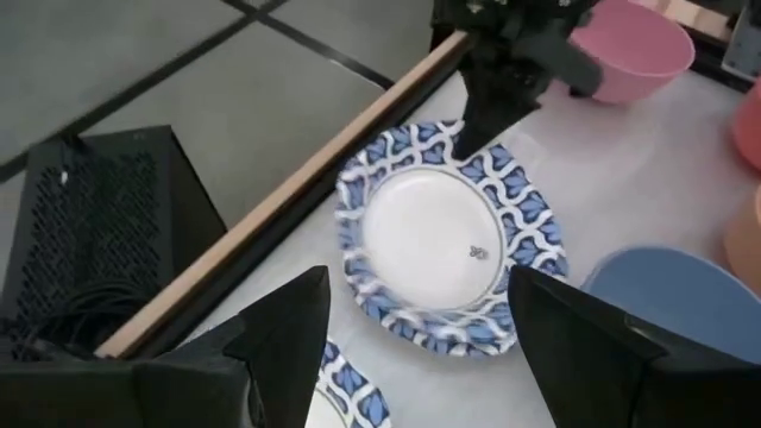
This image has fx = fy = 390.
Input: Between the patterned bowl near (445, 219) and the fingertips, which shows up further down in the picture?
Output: The fingertips
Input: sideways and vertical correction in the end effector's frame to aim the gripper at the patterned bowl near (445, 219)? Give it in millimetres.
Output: Right: 45 millimetres, down: 66 millimetres
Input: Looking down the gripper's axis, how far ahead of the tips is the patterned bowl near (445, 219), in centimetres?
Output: 23.0 centimetres
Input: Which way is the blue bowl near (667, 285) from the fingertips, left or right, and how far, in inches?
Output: Right: 8.9 inches
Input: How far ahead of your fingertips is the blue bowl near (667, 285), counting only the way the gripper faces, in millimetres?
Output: 184 millimetres
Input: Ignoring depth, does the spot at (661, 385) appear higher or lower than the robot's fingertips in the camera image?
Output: Lower
